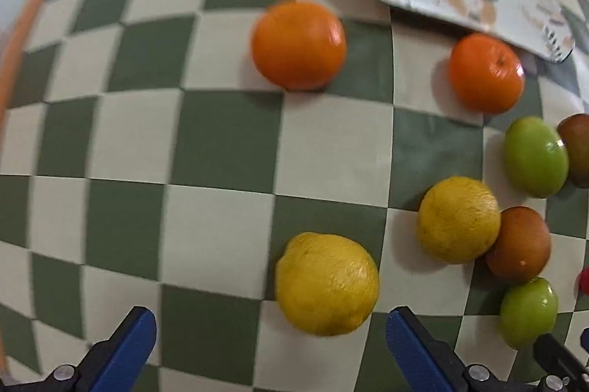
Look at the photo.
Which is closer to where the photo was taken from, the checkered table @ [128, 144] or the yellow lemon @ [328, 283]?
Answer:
the yellow lemon
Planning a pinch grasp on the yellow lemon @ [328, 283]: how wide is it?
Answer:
about 5.7 cm
